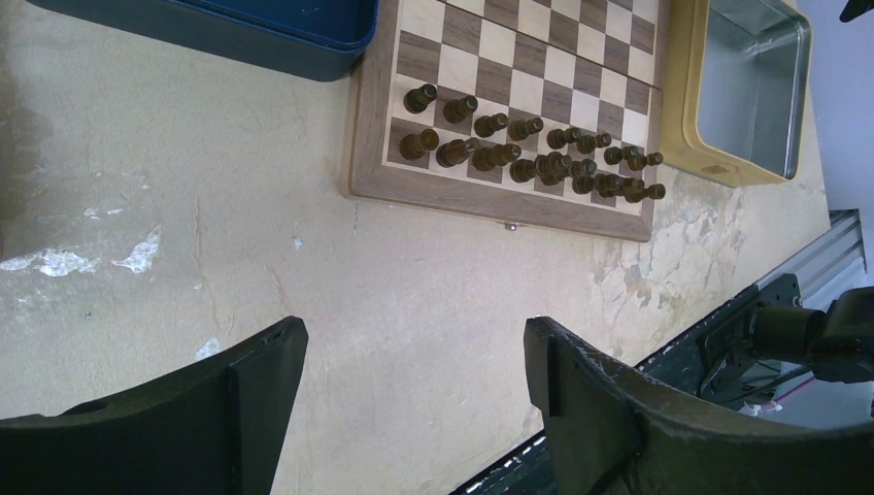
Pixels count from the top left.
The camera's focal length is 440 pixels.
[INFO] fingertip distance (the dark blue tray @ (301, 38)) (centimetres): 18.2
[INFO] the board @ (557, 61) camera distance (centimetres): 35.7
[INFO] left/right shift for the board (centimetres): right by 10.0
